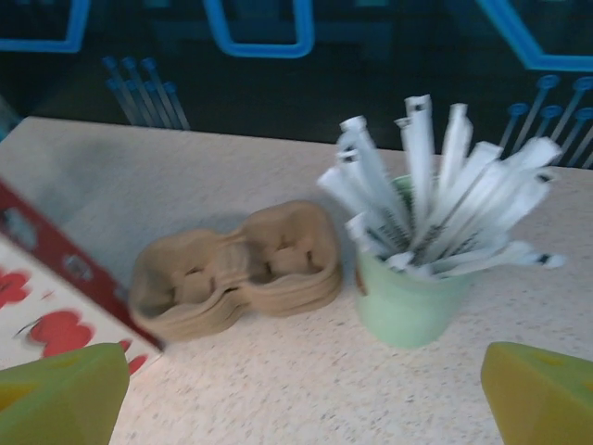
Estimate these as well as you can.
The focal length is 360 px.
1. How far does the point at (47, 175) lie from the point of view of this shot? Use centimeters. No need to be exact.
62 centimeters
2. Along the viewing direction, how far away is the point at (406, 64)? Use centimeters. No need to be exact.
44 centimeters
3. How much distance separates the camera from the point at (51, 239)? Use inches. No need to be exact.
12 inches
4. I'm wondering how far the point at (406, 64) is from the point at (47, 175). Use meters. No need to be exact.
0.60 meters
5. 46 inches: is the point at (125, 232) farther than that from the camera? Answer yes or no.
no
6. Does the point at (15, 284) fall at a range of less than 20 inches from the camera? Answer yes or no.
yes
